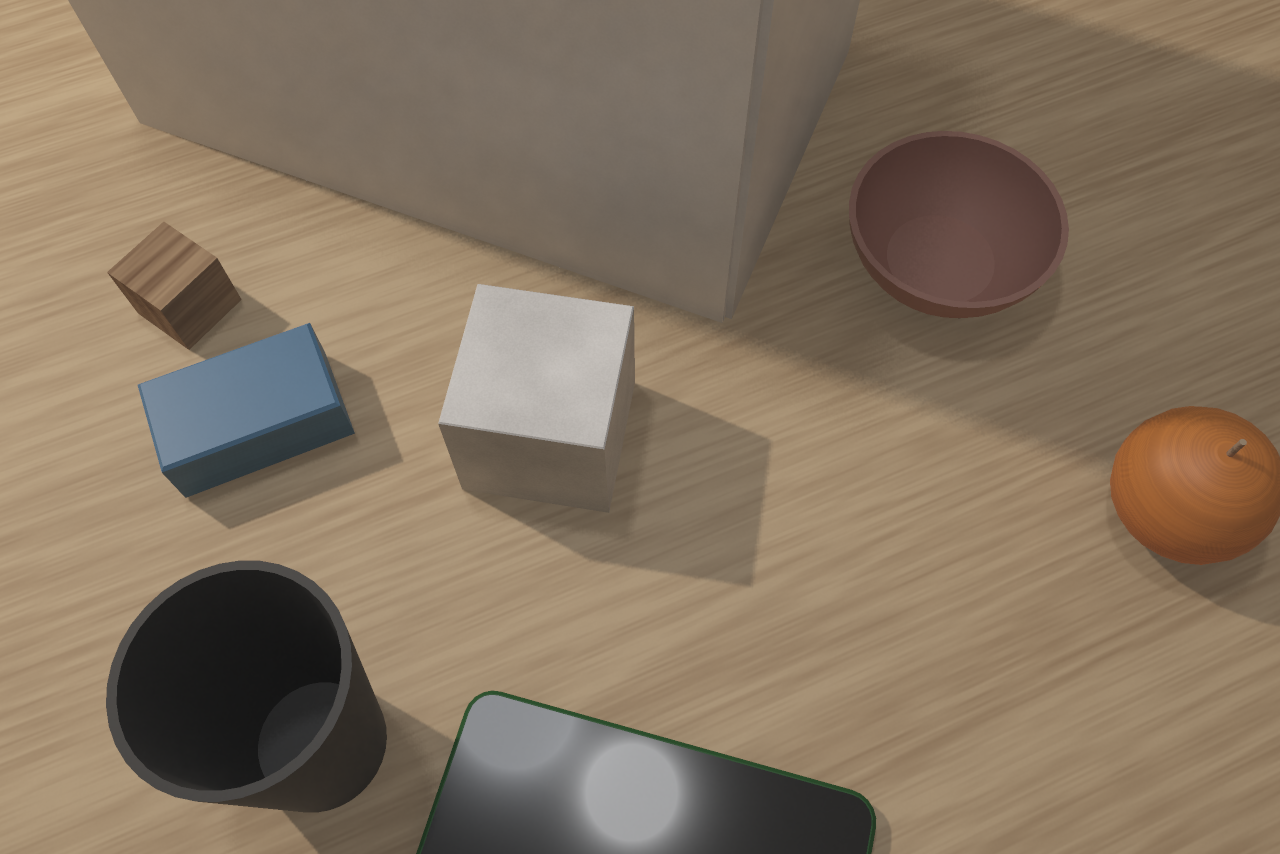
Q1. Report the depth value at the block at (244, 410).
A1. It's 449 millimeters away.

Q2. Find the distance between the cup at (246, 693) and the block at (244, 410).
A2. approx 114 millimeters

Q3. Work out whether the bowl at (956, 223) or the cup at (246, 693) is the more distant one.
A3. The bowl is the farther one.

Q4. Give the depth of pixel (126, 263) relative to the camera.
A4. Around 476 millimeters.

Q5. How much farther off is pixel (871, 572) than pixel (258, 612)?
A5. The gap is 80 millimeters.

